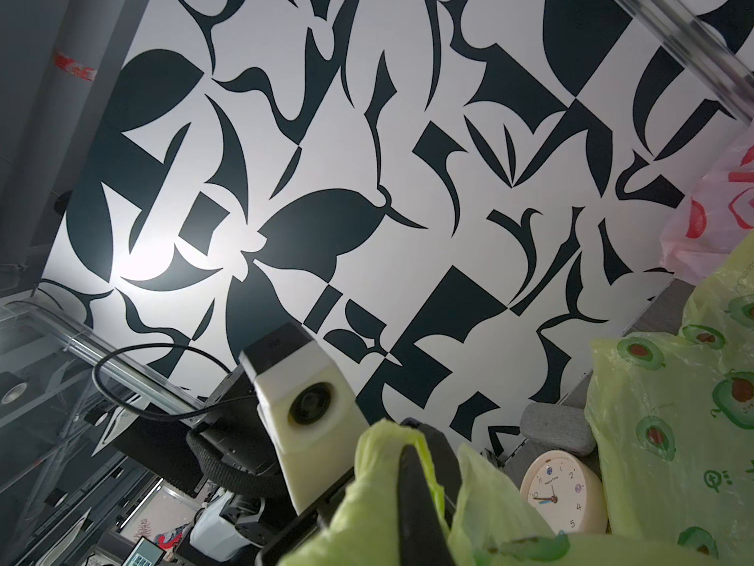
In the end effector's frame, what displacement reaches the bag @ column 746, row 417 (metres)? Right 0.354 m, down 0.199 m and forward 0.191 m
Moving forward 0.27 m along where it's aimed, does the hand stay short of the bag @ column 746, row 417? No
